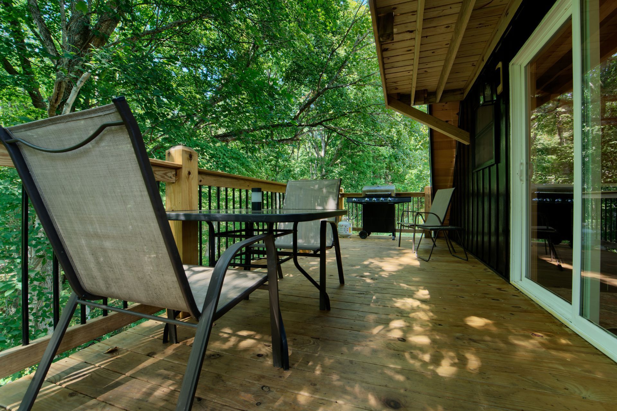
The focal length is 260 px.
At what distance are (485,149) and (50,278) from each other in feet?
26.4

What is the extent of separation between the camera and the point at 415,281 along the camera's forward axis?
2.69 metres

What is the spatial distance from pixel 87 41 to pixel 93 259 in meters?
5.28

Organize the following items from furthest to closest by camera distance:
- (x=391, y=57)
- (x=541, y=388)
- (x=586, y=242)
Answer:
(x=391, y=57)
(x=586, y=242)
(x=541, y=388)

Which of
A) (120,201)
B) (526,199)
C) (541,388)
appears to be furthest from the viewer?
(526,199)

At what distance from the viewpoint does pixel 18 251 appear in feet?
12.7

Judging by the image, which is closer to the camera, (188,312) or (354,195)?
(188,312)

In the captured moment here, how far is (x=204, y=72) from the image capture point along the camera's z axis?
218 inches

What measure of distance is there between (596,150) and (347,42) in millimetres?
7098

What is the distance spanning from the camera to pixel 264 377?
122 centimetres

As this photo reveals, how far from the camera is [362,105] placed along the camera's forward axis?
7.99 metres

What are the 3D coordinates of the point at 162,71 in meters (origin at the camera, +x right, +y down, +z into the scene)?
(-2.39, -2.20, 4.31)

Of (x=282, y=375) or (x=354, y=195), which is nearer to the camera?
(x=282, y=375)

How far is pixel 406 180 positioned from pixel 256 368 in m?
13.5

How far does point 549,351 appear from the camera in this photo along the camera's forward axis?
1.41m

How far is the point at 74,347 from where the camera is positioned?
139cm

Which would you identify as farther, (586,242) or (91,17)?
(91,17)

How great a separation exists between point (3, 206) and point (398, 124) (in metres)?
9.58

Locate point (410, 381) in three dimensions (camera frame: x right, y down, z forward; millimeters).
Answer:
(458, 789, 1184)

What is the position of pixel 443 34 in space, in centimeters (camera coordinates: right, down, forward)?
(141, -178, 275)

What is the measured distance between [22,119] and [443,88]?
6528 mm

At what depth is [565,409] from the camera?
39.7 inches

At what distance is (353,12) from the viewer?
7461 mm
